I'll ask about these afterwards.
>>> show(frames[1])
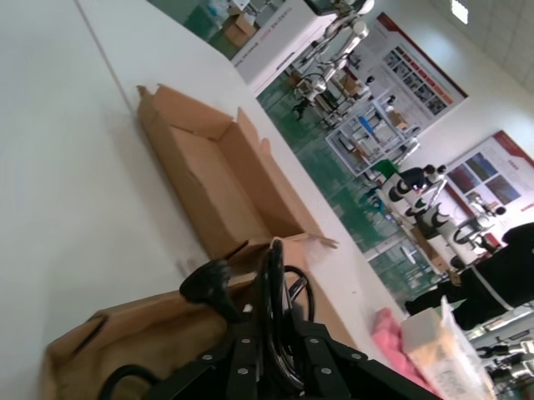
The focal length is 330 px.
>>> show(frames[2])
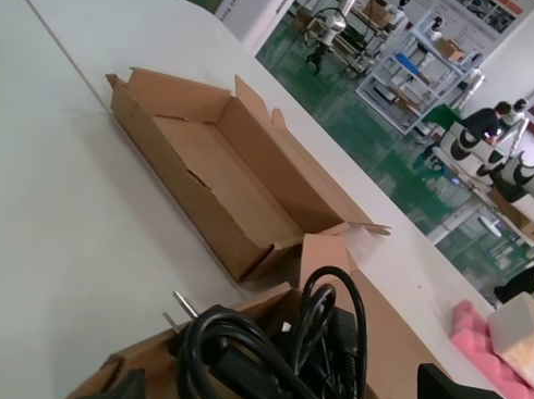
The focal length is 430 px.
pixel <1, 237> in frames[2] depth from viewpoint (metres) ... 0.275
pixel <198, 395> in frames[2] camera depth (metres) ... 0.193
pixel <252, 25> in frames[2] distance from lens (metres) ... 2.543
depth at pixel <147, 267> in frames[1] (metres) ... 0.298
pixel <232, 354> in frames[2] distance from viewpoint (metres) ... 0.216
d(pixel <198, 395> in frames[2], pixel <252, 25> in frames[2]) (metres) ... 2.605
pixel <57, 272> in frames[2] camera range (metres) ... 0.282
